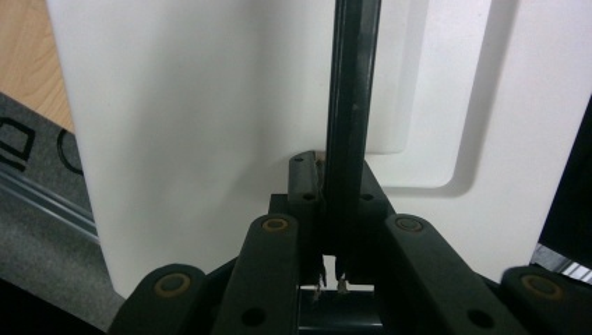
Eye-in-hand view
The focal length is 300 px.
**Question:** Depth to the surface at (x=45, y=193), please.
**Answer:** 93.6 cm.

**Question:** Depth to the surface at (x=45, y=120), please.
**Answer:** 87.3 cm.

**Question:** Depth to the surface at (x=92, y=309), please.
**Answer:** 105.2 cm.

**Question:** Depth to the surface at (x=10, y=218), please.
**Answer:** 96.2 cm.

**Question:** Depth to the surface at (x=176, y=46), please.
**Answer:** 16.1 cm.

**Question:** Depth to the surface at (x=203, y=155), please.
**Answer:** 18.0 cm.

